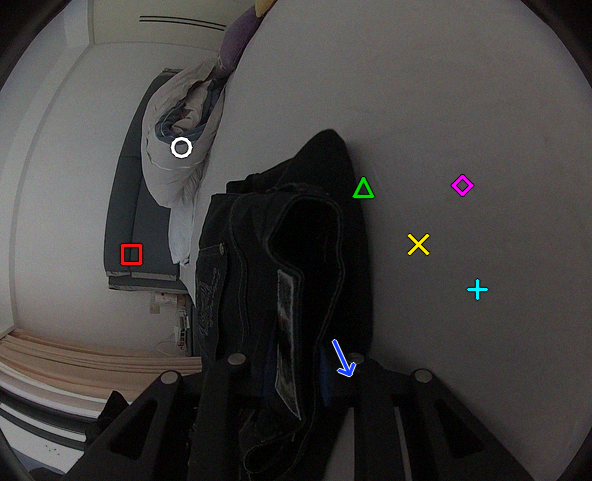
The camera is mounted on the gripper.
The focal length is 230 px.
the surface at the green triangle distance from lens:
11.3 cm
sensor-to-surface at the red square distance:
136.1 cm
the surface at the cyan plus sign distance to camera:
6.1 cm
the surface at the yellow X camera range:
8.5 cm
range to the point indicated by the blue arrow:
7.9 cm
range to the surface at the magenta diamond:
6.7 cm
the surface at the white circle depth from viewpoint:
67.5 cm
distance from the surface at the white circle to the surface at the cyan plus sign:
88.1 cm
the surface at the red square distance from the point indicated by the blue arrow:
178.5 cm
